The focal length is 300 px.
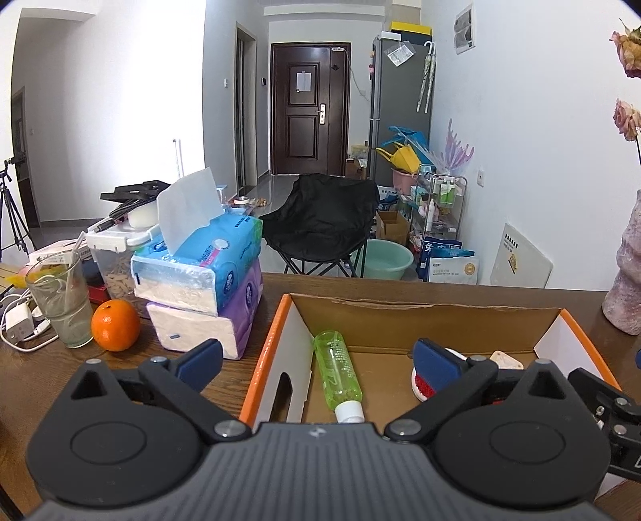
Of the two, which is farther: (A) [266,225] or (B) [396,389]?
(A) [266,225]

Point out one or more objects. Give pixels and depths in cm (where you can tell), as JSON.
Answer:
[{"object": "open cardboard box", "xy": [420, 310], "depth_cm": 28.7}, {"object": "brown wooden table", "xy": [47, 380]}]

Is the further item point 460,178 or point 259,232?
point 460,178

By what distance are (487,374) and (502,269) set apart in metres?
1.42

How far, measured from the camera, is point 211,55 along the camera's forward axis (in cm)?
203.1

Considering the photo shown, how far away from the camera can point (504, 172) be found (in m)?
1.24

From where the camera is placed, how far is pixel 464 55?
149.9 centimetres

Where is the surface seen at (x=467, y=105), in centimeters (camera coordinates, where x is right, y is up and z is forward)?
(98.8, 108.1, 160.8)

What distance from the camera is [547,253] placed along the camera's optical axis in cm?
91.5

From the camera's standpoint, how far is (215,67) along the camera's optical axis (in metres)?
2.17

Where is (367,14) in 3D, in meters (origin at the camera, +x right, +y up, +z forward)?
(0.679, 3.546, 3.048)

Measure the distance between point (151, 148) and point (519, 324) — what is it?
287.1 centimetres

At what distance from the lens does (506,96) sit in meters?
1.12

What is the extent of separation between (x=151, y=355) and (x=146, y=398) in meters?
0.26

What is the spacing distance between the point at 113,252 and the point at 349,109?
436.3 cm

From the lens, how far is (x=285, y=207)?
1550 millimetres

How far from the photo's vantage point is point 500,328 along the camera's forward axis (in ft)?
0.94

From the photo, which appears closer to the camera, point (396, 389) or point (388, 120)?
point (396, 389)
